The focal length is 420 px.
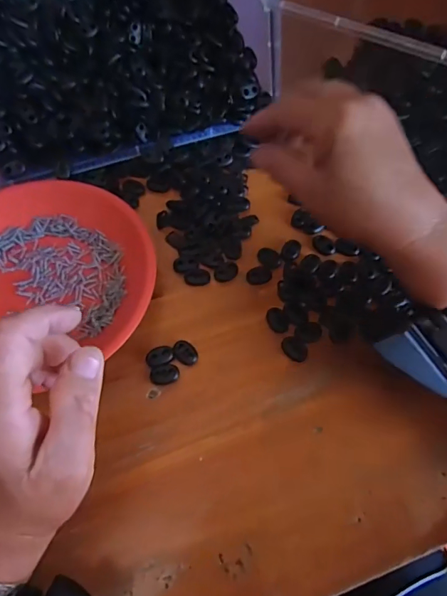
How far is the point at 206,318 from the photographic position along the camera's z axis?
35.3 cm

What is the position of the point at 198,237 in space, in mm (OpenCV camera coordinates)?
(-23, -55, 384)

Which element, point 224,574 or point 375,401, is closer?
point 224,574

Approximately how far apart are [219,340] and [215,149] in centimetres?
20.6

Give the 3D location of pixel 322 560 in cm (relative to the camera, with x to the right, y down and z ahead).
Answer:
(6.5, 17.2, 27.7)

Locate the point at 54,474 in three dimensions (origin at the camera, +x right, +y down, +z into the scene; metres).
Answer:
(-0.075, 0.078, 0.187)

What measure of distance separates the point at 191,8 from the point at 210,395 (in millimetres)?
367

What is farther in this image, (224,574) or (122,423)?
(122,423)

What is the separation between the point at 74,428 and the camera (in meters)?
0.195

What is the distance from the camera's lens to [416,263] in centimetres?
24.7

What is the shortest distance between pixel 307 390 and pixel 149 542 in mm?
152

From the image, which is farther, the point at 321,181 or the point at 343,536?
the point at 343,536

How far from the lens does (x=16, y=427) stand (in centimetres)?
18.4

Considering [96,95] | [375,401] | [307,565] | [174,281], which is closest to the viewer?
[307,565]

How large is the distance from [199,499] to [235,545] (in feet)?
0.119

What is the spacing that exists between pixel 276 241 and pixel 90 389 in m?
0.232

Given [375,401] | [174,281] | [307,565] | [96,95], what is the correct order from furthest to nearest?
[96,95]
[174,281]
[375,401]
[307,565]

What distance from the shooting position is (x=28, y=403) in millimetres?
190

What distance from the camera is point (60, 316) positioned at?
0.210m

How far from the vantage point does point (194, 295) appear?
36.3 cm

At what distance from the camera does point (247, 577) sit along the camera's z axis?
0.272 metres

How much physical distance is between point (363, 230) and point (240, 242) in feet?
0.488

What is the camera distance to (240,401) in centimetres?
32.1
